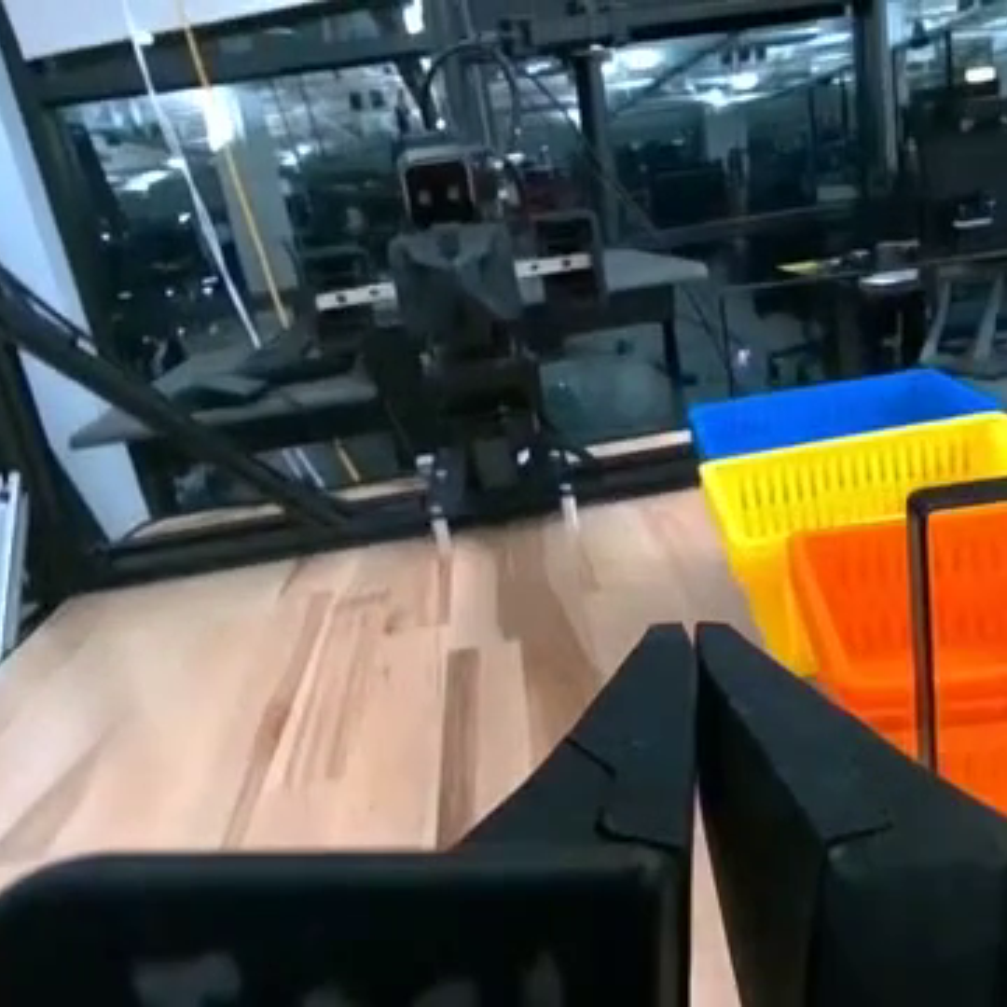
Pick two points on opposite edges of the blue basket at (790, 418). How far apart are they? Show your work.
Actual size ≈ 16.0 cm
Edge pixels: (694, 434), (970, 387)
Apparent size = √((970 − 694)² + (434 − 387)²) = 280 px
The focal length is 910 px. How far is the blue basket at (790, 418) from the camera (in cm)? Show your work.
Distance = focal length × actual size / apparent size = 910 × 16.0 / 280 = 52.0 cm
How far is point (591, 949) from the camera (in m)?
0.035
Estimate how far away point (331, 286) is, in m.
0.549
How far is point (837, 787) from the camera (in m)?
0.066
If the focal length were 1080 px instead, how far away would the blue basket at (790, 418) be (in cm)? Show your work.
Distance = focal length × actual size / apparent size = 1080 × 16.0 / 280 = 61.7 cm
